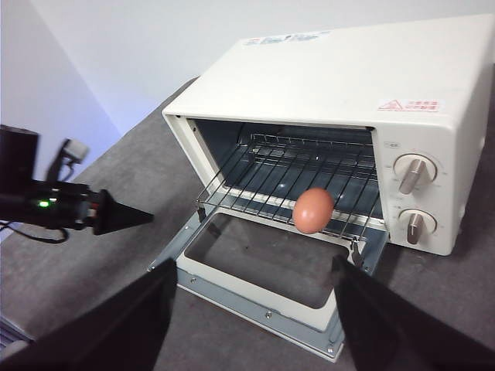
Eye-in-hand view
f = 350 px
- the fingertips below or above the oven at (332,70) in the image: below
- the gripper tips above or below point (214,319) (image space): above
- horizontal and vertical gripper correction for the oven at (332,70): 9 cm right, 5 cm up
